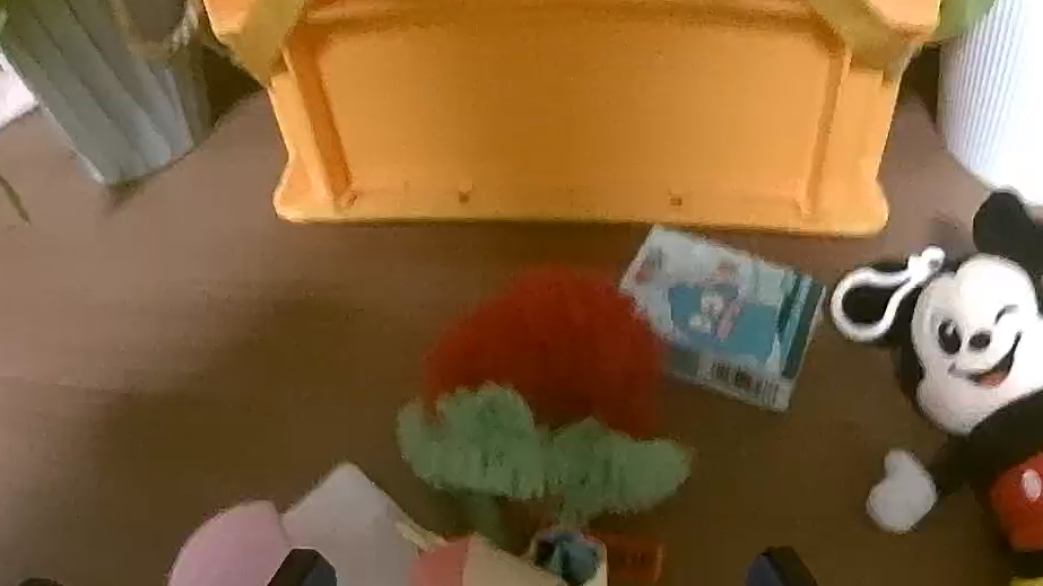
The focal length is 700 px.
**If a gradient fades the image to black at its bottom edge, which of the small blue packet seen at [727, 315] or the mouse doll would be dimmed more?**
the mouse doll

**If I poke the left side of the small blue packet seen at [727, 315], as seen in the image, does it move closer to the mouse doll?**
yes

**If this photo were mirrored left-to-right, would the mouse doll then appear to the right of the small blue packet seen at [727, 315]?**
no

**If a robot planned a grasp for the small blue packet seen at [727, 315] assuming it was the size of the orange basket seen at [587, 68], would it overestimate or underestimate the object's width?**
overestimate

